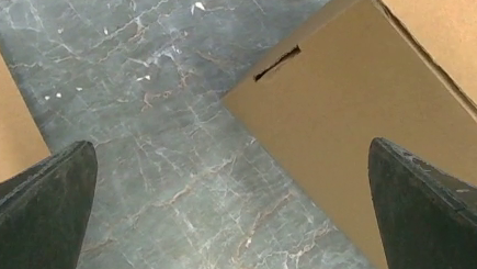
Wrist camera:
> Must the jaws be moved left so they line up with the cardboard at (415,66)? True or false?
False
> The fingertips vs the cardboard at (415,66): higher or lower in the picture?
The fingertips are lower in the picture.
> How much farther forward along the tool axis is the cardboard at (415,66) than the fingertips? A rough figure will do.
5 cm from the fingertips.
